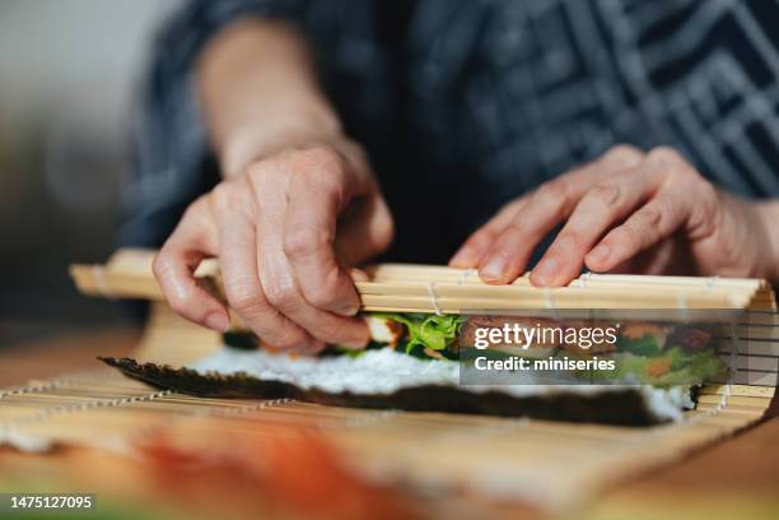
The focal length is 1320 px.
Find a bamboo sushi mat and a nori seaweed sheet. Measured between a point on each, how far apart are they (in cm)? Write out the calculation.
Bamboo sushi mat: at (458, 291), depth ≈ 48.5 cm
Nori seaweed sheet: at (401, 399), depth ≈ 46.2 cm
Offset across the image ≈ 4.3 cm
Depth offset = 48.5 − 46.2 = 2.3 cm
Distance = √(offset across the image² + depth offset²) = √(4.3² + 2.3²) = 4.9 cm
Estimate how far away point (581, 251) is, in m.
0.491
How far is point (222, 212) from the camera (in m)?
0.527
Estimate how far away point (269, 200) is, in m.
0.516
